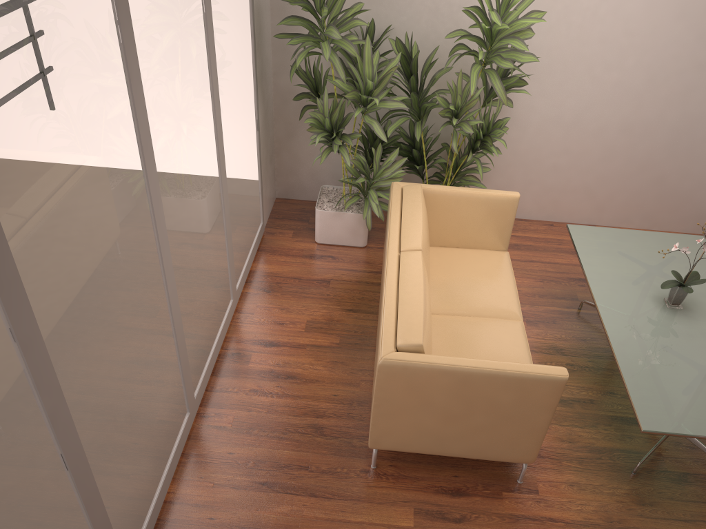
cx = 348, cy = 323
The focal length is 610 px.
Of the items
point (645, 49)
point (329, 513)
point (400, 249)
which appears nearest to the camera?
point (329, 513)

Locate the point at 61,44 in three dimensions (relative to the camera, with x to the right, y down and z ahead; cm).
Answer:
(-81, -79, 173)

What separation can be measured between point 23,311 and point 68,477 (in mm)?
654

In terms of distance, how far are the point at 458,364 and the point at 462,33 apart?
7.82ft

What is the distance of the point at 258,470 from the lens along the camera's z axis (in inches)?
127

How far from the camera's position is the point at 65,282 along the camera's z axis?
1.88 metres

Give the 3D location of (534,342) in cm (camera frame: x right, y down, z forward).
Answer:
(126, 13, 411)

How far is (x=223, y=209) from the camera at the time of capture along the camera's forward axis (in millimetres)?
3656

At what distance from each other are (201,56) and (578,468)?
9.52ft

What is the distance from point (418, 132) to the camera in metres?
4.23

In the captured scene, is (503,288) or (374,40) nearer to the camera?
(503,288)

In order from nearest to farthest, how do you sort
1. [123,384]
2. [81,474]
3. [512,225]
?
[81,474] → [123,384] → [512,225]

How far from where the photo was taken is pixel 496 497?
3.15 meters

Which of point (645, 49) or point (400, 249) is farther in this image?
point (645, 49)

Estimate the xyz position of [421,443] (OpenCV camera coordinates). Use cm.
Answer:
(37, 61, 308)

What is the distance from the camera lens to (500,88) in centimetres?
388

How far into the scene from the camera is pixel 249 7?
3836 millimetres

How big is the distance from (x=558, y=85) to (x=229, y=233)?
110 inches

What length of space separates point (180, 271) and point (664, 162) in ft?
13.4

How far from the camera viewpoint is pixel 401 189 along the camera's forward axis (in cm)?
402

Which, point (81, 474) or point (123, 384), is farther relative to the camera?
point (123, 384)

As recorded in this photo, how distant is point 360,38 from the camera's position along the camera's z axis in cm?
456

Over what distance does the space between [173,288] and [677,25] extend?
157 inches
